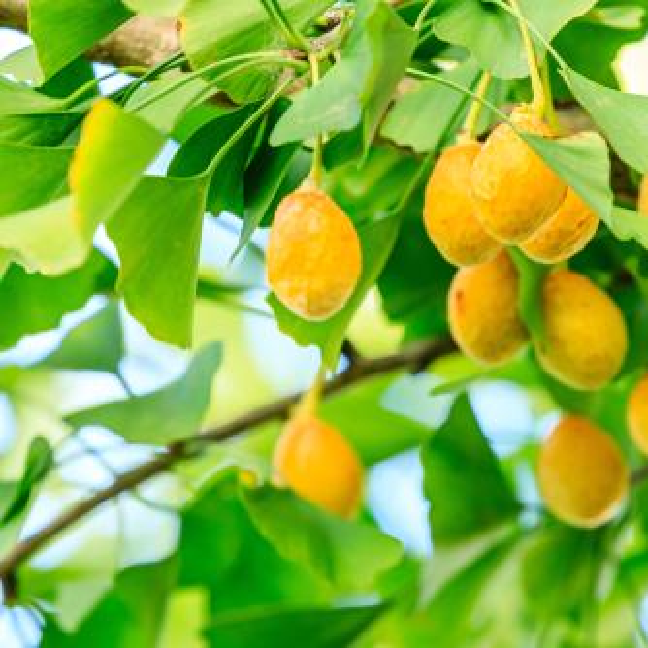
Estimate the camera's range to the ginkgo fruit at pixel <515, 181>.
about 22 inches
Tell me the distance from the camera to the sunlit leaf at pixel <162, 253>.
about 23 inches
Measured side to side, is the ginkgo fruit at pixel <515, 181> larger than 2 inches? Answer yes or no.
no
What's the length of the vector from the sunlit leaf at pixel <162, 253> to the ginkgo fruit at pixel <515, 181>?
about 3 inches
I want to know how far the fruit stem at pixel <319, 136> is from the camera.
about 24 inches
